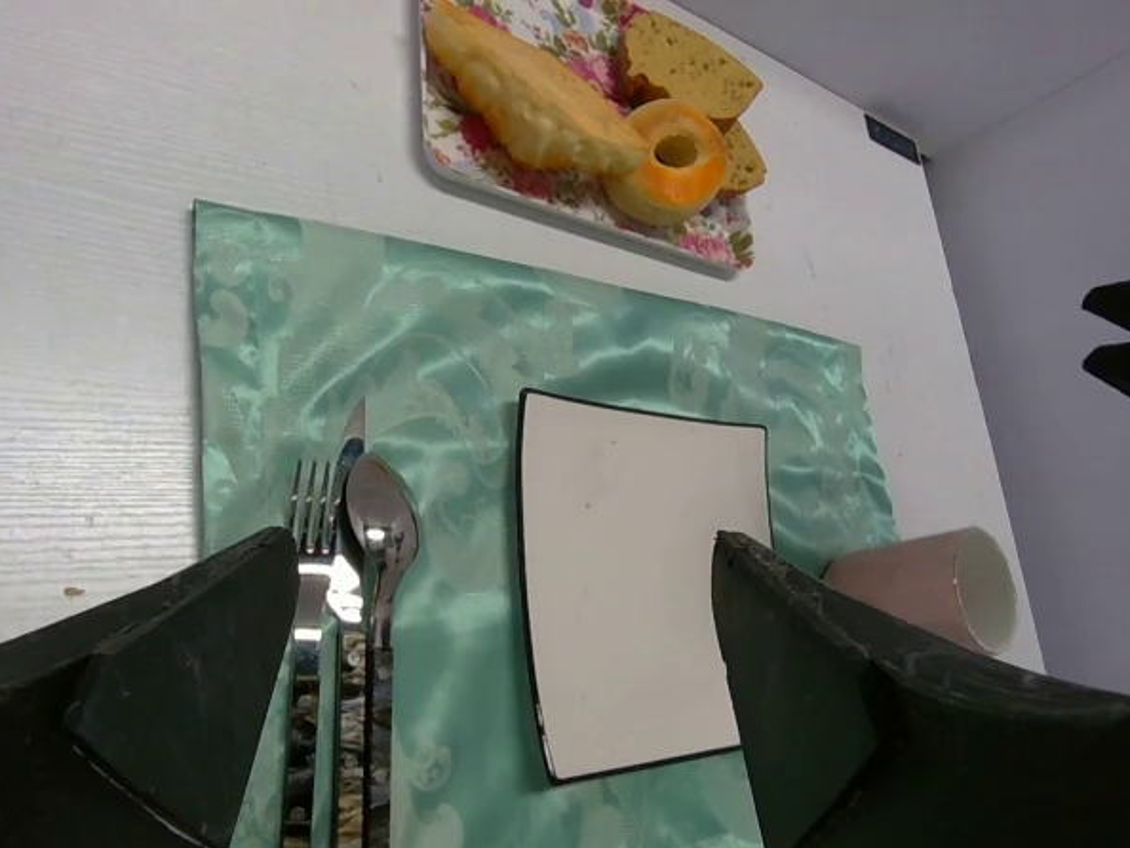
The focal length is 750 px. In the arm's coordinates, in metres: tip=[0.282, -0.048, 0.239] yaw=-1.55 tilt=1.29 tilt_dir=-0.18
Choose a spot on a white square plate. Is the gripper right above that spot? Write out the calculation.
White square plate: at (628, 493)
Going straight down, the gripper lands at: (221, 641)
Offset right in the picture ≈ 0.225 m
Offset up in the picture ≈ 0.103 m
Picture right, in the arm's axes = (cos(yaw), sin(yaw)) = (cos(-1.55), sin(-1.55)) = (0.021, -1.000)
Picture up, in the arm's axes = (-sin(yaw), cos(yaw)) = (1.000, 0.021)
Move = offset right * picture right + offset up * picture up = 0.225 * (0.021, -1.000) + 0.103 * (1.000, 0.021) = (0.108, -0.223) m
Goal = tip + move = (0.282, -0.048) + (0.108, -0.223) = (0.390, -0.271) m
Length of the move = sqrt(0.108^2 + (-0.223)^2) = 0.248 m
Lined up (within 0.02 m)? 0.248 >= 0.02, so no
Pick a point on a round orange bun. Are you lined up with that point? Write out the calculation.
Round orange bun: at (683, 172)
Going straight down, the gripper lands at: (221, 641)
Offset right in the picture ≈ 0.250 m
Offset up in the picture ≈ 0.332 m
Picture right, in the arm's axes = (cos(yaw), sin(yaw)) = (cos(-1.55), sin(-1.55)) = (0.021, -1.000)
Picture up, in the arm's axes = (-sin(yaw), cos(yaw)) = (1.000, 0.021)
Move = offset right * picture right + offset up * picture up = 0.250 * (0.021, -1.000) + 0.332 * (1.000, 0.021) = (0.337, -0.243) m
Goal = tip + move = (0.282, -0.048) + (0.337, -0.243) = (0.619, -0.291) m
Length of the move = sqrt(0.337^2 + (-0.243)^2) = 0.415 m
Lined up (within 0.02 m)? 0.415 >= 0.02, so no
